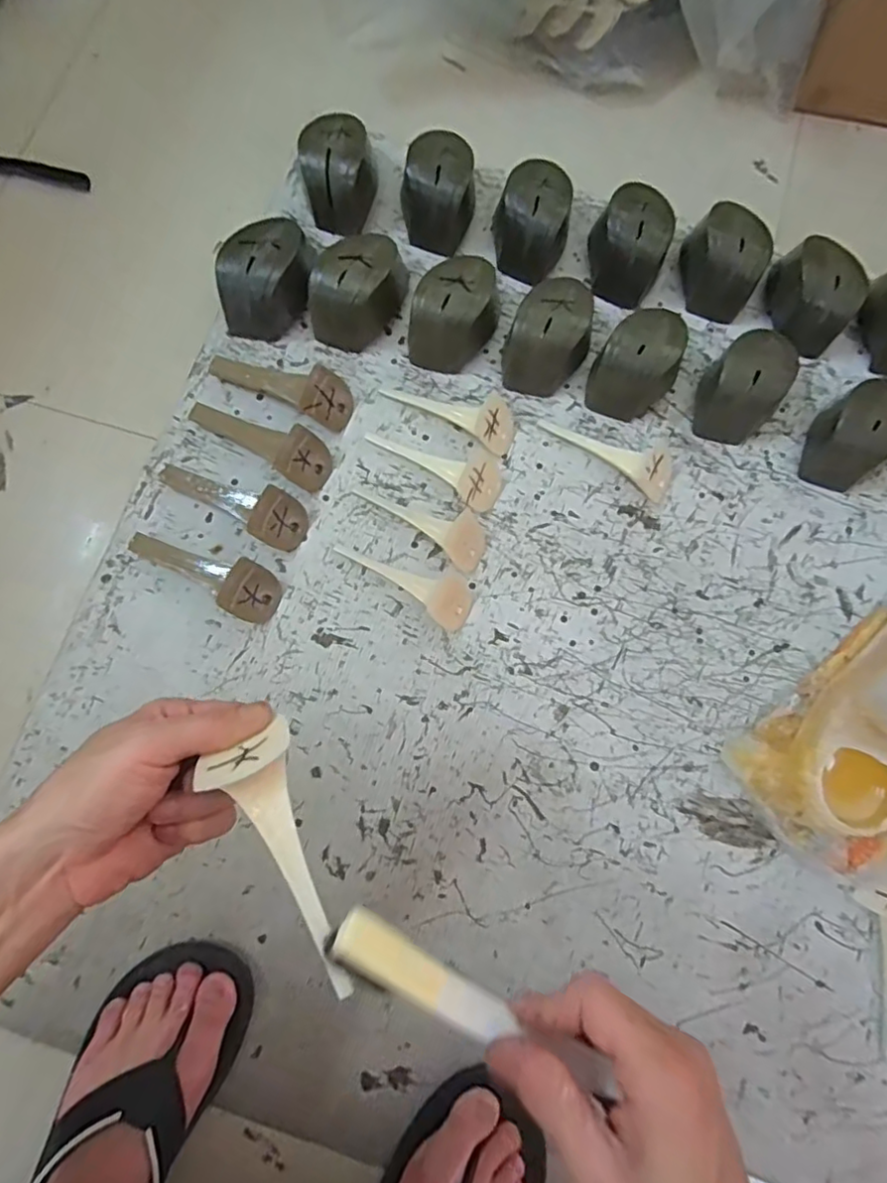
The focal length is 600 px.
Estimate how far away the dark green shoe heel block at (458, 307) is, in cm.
57.5
